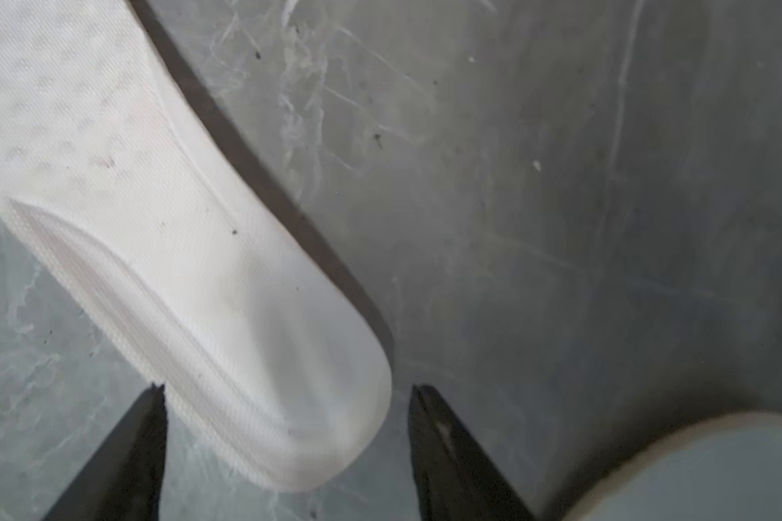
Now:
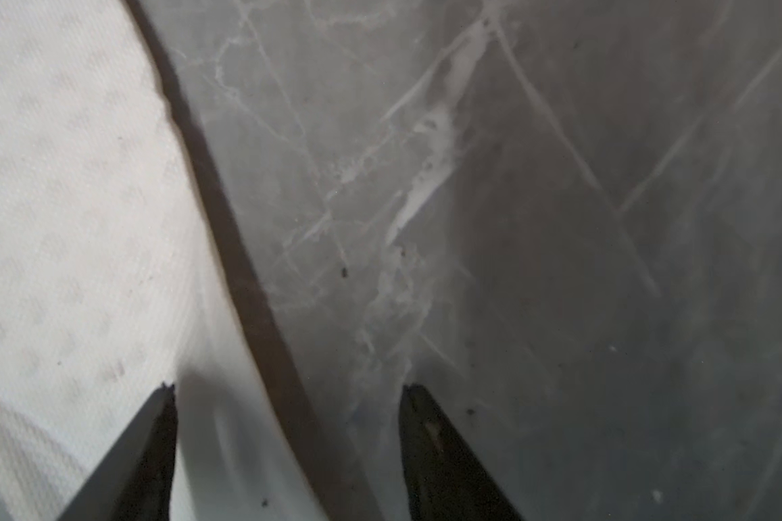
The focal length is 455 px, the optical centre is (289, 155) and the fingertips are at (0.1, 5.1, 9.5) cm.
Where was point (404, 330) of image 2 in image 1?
[312, 87]
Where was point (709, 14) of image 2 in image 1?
out of view
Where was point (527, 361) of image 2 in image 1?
[409, 87]
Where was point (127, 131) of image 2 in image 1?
out of view
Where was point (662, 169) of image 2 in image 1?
out of view
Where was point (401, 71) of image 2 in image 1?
out of view
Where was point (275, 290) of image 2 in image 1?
[211, 82]
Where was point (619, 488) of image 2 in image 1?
[506, 166]
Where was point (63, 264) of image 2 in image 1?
[55, 94]
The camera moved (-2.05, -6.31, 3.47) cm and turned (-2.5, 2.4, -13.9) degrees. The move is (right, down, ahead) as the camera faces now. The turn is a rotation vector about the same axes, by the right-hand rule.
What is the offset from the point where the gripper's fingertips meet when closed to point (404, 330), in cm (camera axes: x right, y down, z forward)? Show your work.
Same point in image 1: (312, 87)
Lens distortion: small
Without the rotation = (312, 87) rotated by (2.5, -2.4, 13.9) degrees = (311, 72)
Disparity in y = 72 - 330 = -258 px
Pixels from centre = 72 - 155 = -83 px
Depth = (focal length * move down - pixels from centre * move ahead) / disparity = (455 * (-6.31) - (-83) * 3.47) / (-258) = (-2871.05 - (-288.01)) / (-258) = -2583.04 / (-258) = 10.0 cm
Right of the camera: about 2.5 cm
Down from the camera: about 3.6 cm
Offset = (right, down, depth) - fingertips = (2.5, 3.6, 10.0) - (0.1, 5.1, 9.5) = (2.4, -1.5, 0.5) cm
Between the fingers? maybe
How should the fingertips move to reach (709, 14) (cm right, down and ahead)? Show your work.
Same point in image 1: out of view, so can't triangulate
Depth by eye: about 10.2 cm
Right of the camera: about 9.4 cm
Down from the camera: about -2.9 cm
Offset = (right, down, depth) - fingertips = (9.4, -2.9, 10.2) - (0.1, 5.1, 9.5) = (9.3, -8.0, 0.7) cm
Between the fingers? no
